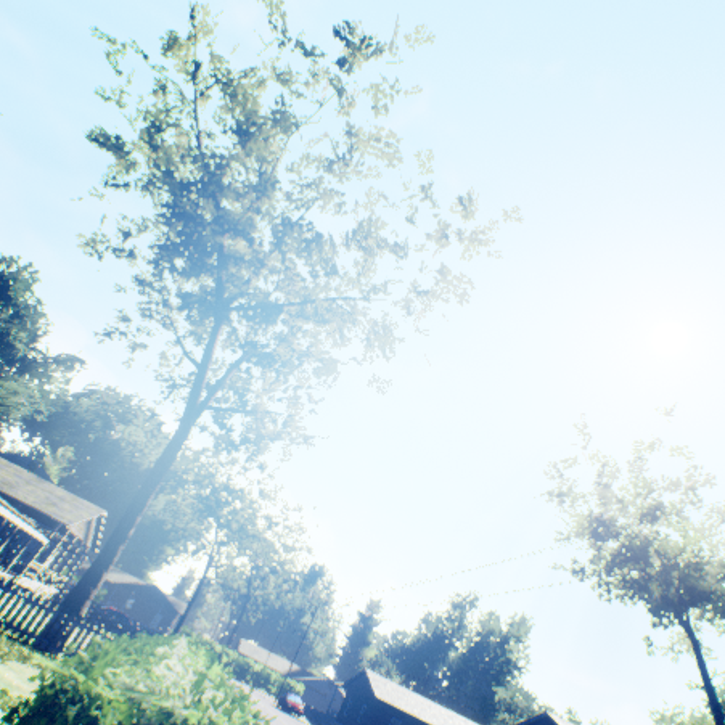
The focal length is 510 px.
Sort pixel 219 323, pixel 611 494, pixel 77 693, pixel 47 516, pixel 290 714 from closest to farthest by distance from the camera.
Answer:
pixel 77 693
pixel 219 323
pixel 611 494
pixel 47 516
pixel 290 714

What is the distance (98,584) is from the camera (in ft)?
55.2

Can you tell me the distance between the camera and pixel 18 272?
6512cm

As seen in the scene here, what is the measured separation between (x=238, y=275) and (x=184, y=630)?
6803 cm

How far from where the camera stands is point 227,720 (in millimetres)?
2746

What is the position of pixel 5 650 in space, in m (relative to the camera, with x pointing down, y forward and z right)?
(7.02, 12.22, -8.64)

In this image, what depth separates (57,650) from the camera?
15348 mm

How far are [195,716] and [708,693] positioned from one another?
89.1ft

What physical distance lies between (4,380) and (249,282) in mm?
51408

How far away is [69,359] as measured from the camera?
7104cm

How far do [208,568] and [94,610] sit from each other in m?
21.9

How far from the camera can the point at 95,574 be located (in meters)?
16.8

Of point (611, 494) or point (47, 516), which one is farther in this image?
point (47, 516)

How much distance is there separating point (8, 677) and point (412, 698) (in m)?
50.7

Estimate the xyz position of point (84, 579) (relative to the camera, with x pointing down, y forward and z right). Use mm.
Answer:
(7204, 16710, -9134)

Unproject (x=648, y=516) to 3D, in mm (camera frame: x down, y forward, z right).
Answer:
(7173, 22824, 13245)

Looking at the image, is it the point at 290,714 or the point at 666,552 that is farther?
the point at 290,714

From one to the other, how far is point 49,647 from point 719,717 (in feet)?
83.8

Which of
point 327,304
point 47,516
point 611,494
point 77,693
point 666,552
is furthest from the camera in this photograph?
point 47,516

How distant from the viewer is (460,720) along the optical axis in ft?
167

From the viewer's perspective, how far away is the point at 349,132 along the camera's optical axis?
19.0m

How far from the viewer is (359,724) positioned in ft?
155
